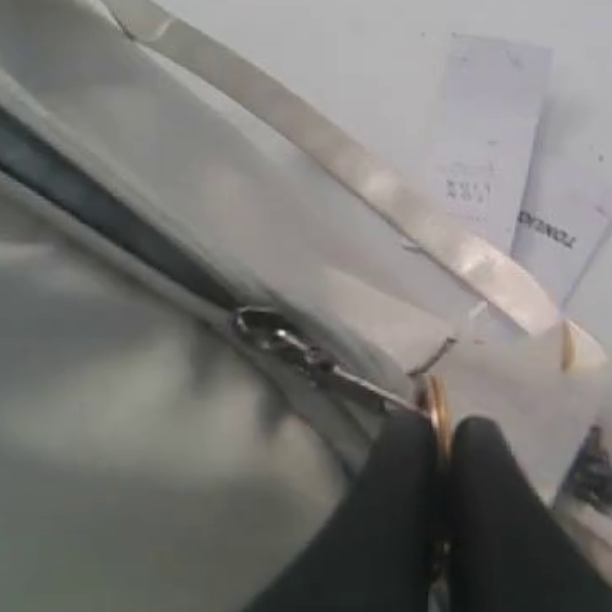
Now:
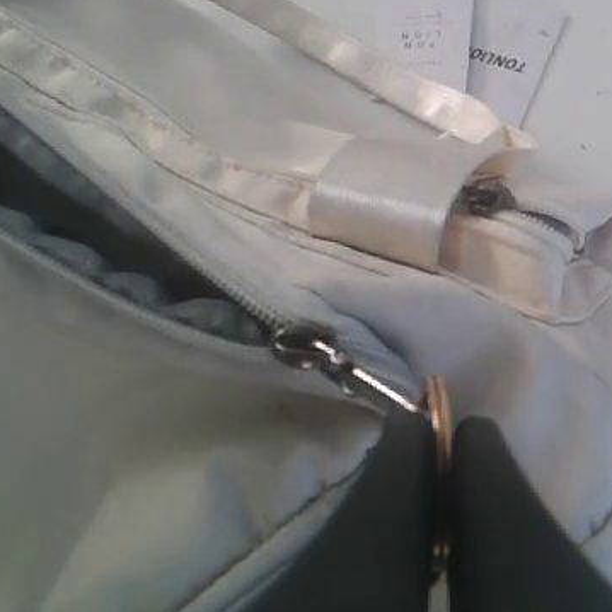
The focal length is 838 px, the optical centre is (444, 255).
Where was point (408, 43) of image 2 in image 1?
[453, 192]
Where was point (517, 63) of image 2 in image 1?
[567, 237]
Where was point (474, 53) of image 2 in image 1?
[523, 217]
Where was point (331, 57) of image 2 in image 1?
[366, 188]
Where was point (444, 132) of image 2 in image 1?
[485, 299]
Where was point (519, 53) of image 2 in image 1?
[570, 226]
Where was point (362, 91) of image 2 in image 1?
[396, 234]
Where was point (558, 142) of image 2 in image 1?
[604, 331]
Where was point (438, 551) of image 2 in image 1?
on the gripper
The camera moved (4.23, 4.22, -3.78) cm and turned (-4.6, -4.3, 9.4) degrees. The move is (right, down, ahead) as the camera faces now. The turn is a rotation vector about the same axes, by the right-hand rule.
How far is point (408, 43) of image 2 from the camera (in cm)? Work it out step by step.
Match in image 1: (453, 192)
Lens distortion: small
Corrected for the turn = (453, 192) rotated by (4.6, 4.3, -9.4) degrees = (500, 118)
Parallax in x = 500 - 408 = 92 px
Pixels from centre = 500 - 444 = 56 px
Depth = (focal length · move right - pixels from centre · move ahead) / parallax = (838 · 4.23 - 56 · (-3.78)) / 92 = (3544.74 - (-211.68)) / 92 = 3756.42 / 92 = 40.8 cm
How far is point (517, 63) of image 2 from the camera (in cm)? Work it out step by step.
Match in image 1: (567, 237)
Lens distortion: small
Corrected for the turn = (567, 237) rotated by (4.6, 4.3, -9.4) degrees = (622, 143)
Parallax in x = 622 - 517 = 105 px
Pixels from centre = 622 - 444 = 178 px
Depth = (focal length · move right - pixels from centre · move ahead) / parallax = (838 · 4.23 - 178 · (-3.78)) / 105 = (3544.74 - (-672.84)) / 105 = 4217.58 / 105 = 40.2 cm
